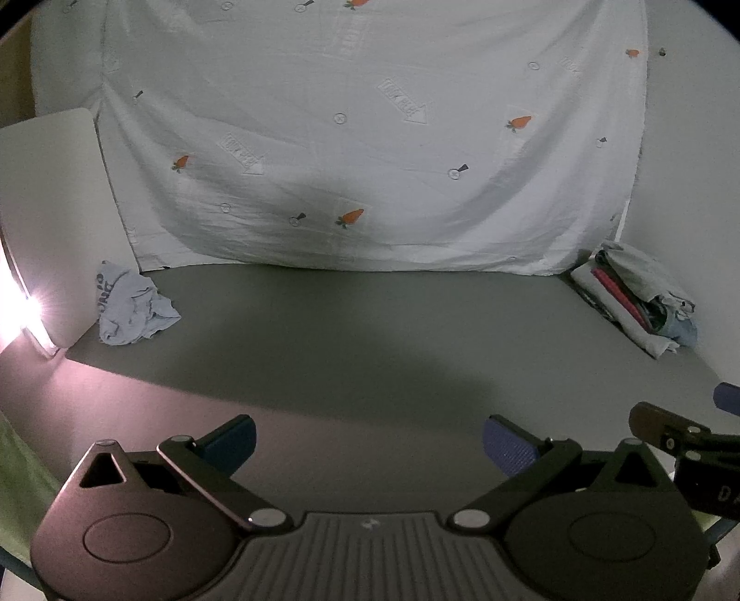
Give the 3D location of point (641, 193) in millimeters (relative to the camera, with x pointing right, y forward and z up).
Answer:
(891, 826, 457)

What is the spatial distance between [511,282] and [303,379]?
64.5 cm

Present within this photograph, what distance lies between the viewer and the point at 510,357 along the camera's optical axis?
2.120ft

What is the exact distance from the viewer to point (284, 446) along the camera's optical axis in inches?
18.21

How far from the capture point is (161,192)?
779 millimetres

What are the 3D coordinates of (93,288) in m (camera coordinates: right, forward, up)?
(-0.759, 0.705, 0.114)

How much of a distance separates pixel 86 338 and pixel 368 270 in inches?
29.95

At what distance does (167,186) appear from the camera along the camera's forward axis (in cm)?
76.9

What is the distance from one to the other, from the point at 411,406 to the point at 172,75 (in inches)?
38.02

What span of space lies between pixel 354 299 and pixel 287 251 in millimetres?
247

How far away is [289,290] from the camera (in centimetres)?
82.0

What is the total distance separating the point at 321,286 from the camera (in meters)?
0.838

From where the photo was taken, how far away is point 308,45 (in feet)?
1.952

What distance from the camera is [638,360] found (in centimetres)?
64.8

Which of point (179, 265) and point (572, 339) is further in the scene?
point (179, 265)

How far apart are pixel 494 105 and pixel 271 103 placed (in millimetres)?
545

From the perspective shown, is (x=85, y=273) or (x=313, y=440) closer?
(x=313, y=440)

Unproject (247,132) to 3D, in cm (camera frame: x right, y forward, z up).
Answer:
(-31.1, 71.4, 48.8)

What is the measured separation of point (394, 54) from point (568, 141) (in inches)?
20.50

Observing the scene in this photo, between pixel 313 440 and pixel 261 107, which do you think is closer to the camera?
pixel 313 440

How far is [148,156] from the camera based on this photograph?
71.3 cm
